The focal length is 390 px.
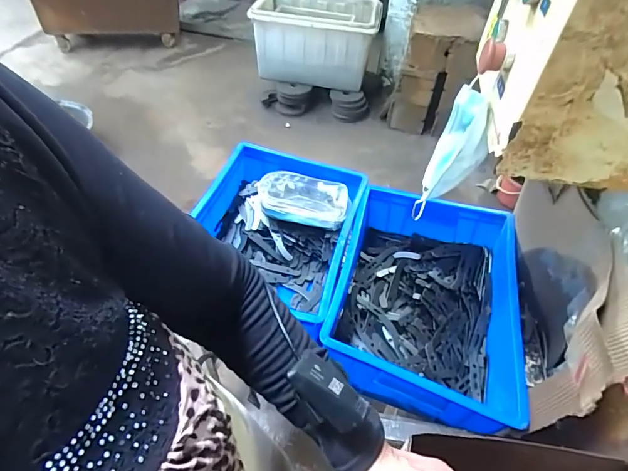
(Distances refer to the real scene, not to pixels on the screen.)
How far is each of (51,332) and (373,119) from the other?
7.146 feet

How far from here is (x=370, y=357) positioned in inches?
21.66

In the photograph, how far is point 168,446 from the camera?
8.10 inches

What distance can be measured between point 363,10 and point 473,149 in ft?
7.18

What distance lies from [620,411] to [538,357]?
7.54 inches

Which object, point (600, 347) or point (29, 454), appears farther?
point (600, 347)

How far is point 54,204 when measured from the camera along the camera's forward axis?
0.18 meters

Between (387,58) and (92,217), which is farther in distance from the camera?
(387,58)

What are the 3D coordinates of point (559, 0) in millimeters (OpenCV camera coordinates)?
(223, -213, 352)

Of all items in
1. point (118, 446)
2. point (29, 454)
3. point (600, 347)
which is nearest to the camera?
point (29, 454)

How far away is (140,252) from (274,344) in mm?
156

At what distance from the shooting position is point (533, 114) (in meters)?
0.39

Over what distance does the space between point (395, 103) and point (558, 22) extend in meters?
1.88

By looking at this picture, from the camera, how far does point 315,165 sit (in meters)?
0.86

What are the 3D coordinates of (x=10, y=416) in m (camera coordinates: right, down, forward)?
(-0.122, 0.073, 0.157)

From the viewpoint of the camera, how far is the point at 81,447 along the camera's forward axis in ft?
0.59

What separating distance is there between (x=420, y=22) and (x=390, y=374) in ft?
6.28

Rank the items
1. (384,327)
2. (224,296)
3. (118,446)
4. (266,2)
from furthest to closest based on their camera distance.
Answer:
(266,2), (384,327), (224,296), (118,446)

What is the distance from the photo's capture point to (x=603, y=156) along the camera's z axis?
0.40m

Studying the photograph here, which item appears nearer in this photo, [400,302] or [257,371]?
[257,371]

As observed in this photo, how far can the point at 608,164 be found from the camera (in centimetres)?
40.4

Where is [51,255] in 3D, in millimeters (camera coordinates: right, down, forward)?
(-121, 9, 179)

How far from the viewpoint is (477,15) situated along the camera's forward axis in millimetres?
2002
